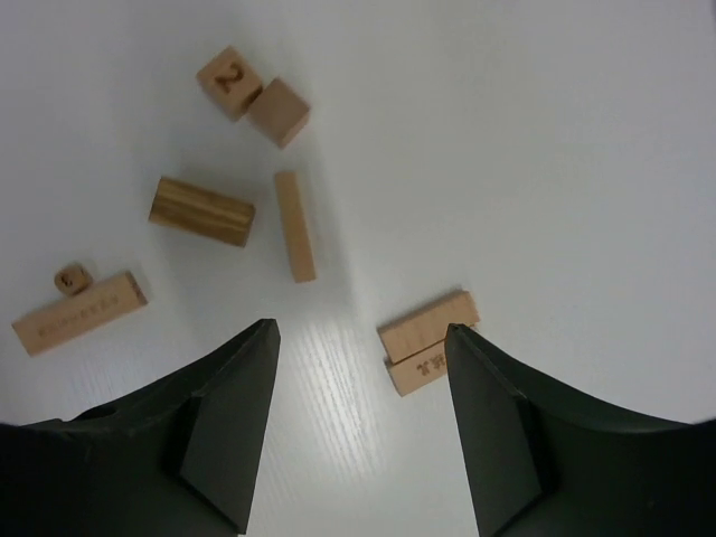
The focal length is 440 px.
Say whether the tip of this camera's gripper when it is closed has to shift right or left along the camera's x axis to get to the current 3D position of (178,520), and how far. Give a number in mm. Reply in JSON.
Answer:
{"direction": "left", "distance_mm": 30}

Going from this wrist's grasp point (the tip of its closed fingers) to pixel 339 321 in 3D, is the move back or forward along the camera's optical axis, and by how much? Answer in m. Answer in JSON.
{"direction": "forward", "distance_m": 0.179}

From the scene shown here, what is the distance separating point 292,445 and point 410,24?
0.328 metres

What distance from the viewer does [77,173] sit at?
0.949 ft

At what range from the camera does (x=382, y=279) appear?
0.333 m

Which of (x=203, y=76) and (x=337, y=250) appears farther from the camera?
(x=337, y=250)

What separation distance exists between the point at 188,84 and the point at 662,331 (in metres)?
0.434

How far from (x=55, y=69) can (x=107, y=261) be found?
0.421ft

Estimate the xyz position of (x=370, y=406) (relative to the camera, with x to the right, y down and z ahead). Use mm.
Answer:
(4, 101, 336)

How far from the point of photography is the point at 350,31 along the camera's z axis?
1.052 feet

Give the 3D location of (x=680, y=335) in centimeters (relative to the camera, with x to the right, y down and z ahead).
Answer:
(28.2, 5.5, 39.0)

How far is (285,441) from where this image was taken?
12.76 inches

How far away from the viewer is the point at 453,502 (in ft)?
1.159

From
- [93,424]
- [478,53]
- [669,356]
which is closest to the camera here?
[93,424]

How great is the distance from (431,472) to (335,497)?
0.255 ft

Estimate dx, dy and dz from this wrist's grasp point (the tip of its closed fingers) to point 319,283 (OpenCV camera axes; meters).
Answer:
(-0.032, -0.014, 0.175)

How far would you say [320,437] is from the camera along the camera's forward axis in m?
0.329

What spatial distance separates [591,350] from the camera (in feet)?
1.222

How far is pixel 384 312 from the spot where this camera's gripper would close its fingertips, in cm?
18.7

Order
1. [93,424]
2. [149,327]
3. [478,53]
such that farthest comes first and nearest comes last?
[478,53], [149,327], [93,424]

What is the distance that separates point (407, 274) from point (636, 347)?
21.8 cm

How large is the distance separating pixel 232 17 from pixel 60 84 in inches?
4.77

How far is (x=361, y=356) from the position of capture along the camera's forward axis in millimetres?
333

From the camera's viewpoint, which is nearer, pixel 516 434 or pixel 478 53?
pixel 516 434

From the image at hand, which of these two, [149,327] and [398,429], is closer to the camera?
[149,327]

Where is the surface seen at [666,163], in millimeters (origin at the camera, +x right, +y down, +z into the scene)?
(261, -96, 379)

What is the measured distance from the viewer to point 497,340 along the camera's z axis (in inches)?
13.96
